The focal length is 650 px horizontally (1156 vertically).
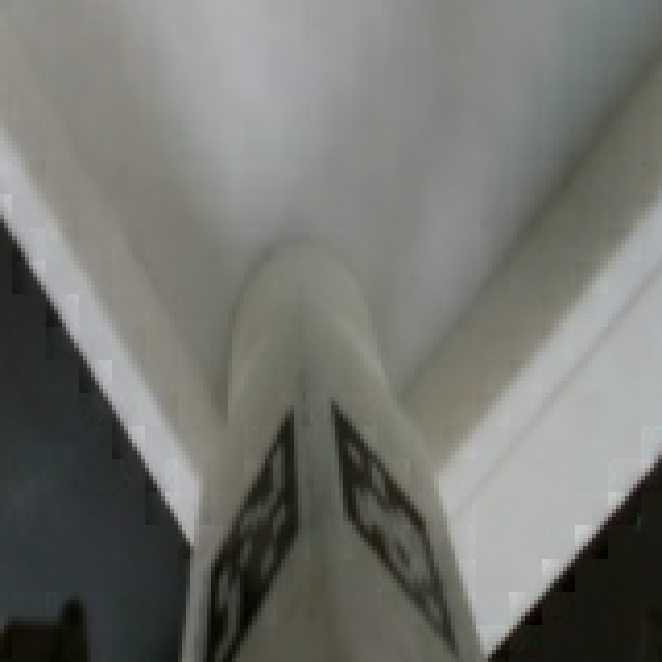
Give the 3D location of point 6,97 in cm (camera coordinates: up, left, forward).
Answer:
(2.3, 5.8, 11.5)

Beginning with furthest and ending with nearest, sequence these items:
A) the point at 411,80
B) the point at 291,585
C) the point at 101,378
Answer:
the point at 411,80
the point at 101,378
the point at 291,585

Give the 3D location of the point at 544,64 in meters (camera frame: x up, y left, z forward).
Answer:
(0.033, -0.046, 0.143)

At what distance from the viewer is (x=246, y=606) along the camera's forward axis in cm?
8.3

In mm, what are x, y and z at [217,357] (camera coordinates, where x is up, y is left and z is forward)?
(-3, 26, 148)

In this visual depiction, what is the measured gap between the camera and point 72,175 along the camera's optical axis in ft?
0.420

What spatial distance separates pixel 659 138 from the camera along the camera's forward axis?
0.433ft

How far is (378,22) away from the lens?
137 millimetres

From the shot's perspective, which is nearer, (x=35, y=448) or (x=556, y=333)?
(x=556, y=333)

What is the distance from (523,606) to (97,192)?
10.2 centimetres

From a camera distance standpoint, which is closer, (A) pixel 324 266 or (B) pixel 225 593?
(B) pixel 225 593

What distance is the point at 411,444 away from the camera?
11.9 centimetres

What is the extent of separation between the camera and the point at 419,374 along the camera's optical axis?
15.4 centimetres

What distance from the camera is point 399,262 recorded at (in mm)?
148

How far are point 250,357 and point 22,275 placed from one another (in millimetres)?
56

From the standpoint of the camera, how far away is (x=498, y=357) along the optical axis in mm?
136

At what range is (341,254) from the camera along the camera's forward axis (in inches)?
5.76

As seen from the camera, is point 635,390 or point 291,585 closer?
point 291,585

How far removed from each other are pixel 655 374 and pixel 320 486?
0.084 metres

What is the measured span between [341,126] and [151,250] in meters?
0.044

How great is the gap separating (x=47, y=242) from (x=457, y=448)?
0.080 meters

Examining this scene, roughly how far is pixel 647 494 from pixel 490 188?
6.5 centimetres

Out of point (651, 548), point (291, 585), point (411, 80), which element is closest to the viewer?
point (291, 585)
